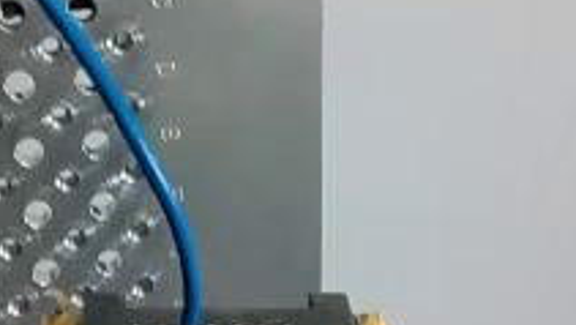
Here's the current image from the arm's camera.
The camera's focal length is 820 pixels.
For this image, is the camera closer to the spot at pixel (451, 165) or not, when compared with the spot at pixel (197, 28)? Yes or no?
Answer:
no
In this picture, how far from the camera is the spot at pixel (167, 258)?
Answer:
25.7 cm
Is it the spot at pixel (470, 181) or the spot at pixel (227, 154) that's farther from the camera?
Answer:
the spot at pixel (470, 181)
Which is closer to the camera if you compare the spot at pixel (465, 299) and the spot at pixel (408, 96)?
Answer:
the spot at pixel (408, 96)
